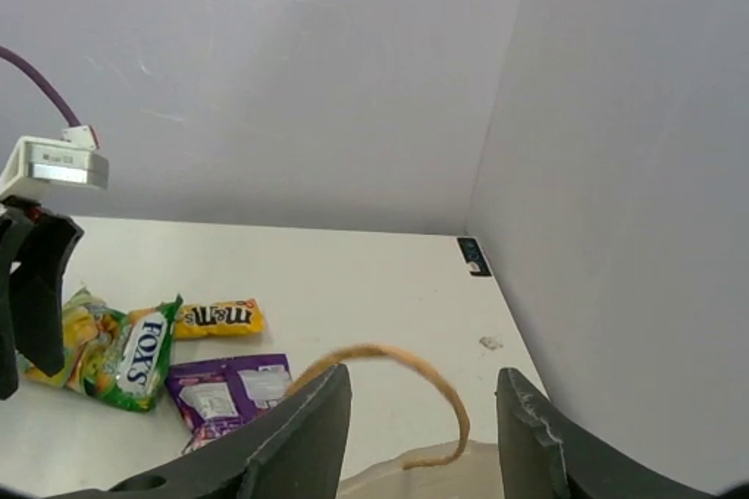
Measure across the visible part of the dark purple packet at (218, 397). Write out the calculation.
Real size ≈ 11.9 cm
Endpoints: (178, 409), (288, 377)
Size in pixels = √((288 − 178)² + (409 − 377)²) = 115 px
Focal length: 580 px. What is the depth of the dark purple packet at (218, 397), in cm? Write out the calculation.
Depth = focal length × real size / size in pixels = 580 × 11.9 / 115 = 60.0 cm
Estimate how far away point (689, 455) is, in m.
0.50
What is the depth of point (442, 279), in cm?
87.8
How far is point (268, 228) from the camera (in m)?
0.89
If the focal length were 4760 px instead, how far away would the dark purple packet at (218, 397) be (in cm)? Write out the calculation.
Depth = focal length × real size / size in pixels = 4760 × 11.9 / 115 = 492.6 cm
